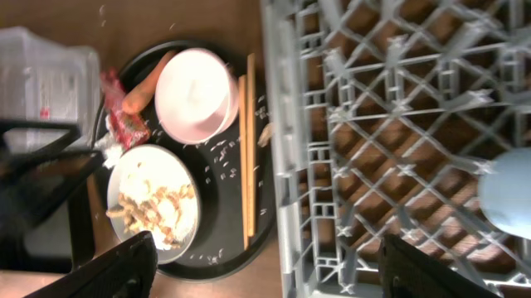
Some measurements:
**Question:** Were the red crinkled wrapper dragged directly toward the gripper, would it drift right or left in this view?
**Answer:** Right

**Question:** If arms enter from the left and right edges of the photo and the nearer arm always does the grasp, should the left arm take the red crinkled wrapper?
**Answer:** Yes

